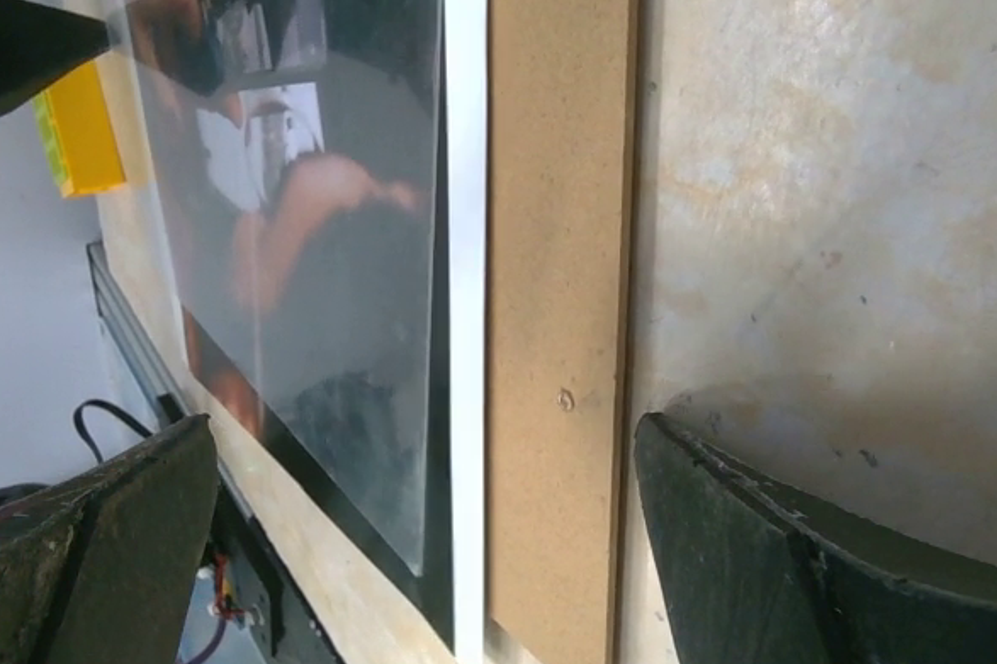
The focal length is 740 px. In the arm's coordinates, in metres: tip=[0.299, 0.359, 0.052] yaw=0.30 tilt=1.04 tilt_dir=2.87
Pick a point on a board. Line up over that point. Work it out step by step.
Board: pixel (559, 306)
Where the gripper would land: (549, 386)
Gap right in the picture ~ 0.002 m
Gap up in the picture ~ 0.020 m
Picture right, in the arm's axes = (cos(yaw), sin(yaw)) = (cos(0.30), sin(0.30)) = (0.955, 0.296)
Picture up, in the arm's axes = (-sin(yaw), cos(yaw)) = (-0.296, 0.955)
Move = gap right * picture right + gap up * picture up = 0.002 * (0.955, 0.296) + 0.020 * (-0.296, 0.955) = (-0.004, 0.020) m
Goal = tip + move = (0.299, 0.359) + (-0.004, 0.020) = (0.295, 0.379) m
Distance to move = sqrt((-0.004)**2 + 0.020**2) = 0.02040 m
Lined up already (within 0.02 m)? 0.02040 >= 0.02, so no
